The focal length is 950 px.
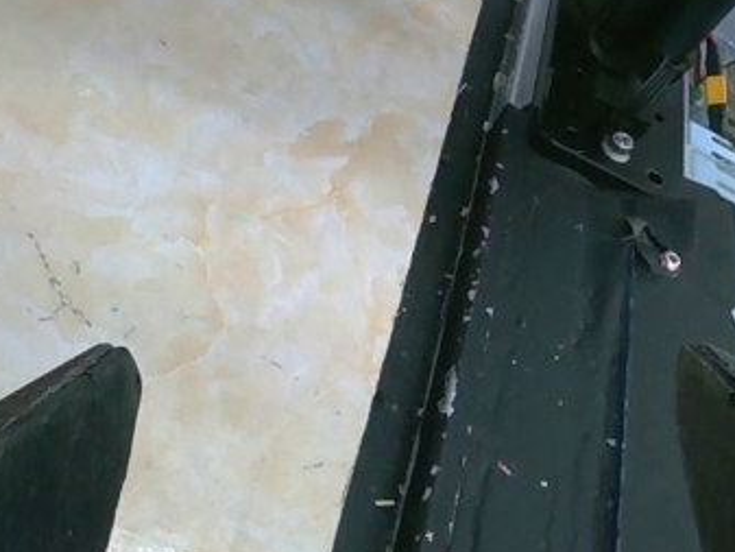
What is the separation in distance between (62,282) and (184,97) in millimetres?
85

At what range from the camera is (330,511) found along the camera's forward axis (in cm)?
25.8

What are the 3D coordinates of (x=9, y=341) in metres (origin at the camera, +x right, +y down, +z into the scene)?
(-0.092, 0.017, 0.246)

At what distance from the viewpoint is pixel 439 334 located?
1.017 feet

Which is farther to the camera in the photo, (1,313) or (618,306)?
(618,306)

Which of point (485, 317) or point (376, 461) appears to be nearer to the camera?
point (376, 461)

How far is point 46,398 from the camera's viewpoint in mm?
120

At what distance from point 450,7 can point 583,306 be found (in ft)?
0.501

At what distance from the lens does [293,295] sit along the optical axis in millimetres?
291

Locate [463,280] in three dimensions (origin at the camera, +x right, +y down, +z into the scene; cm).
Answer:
(3.3, 0.1, 32.3)

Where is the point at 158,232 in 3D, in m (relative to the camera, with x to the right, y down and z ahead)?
(-0.062, -0.013, 0.283)

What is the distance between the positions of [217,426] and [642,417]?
0.146 m

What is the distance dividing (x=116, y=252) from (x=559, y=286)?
15.5 centimetres

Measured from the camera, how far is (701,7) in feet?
1.248

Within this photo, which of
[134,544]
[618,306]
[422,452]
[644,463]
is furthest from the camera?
[618,306]

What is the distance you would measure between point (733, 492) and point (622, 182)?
268mm

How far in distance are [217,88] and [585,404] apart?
16.4 cm

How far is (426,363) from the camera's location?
0.302 meters

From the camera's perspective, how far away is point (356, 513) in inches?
10.39

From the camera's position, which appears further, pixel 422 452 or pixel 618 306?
pixel 618 306

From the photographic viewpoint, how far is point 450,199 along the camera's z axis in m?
0.346

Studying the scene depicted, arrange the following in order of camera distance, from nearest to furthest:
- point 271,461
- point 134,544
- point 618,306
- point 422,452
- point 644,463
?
point 134,544 < point 271,461 < point 422,452 < point 644,463 < point 618,306

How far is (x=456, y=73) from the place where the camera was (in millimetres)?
385
